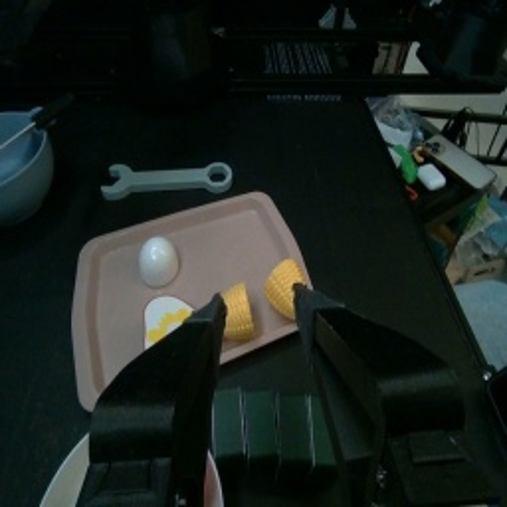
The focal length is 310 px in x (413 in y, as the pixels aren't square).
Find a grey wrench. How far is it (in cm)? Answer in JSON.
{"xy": [169, 179], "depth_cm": 38.8}
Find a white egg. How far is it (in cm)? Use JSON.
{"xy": [157, 254], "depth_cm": 30.5}
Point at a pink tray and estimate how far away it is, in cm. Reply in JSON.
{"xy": [119, 298], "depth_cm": 30.4}
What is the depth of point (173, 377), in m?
0.081
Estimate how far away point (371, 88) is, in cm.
54.3
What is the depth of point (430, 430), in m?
0.071
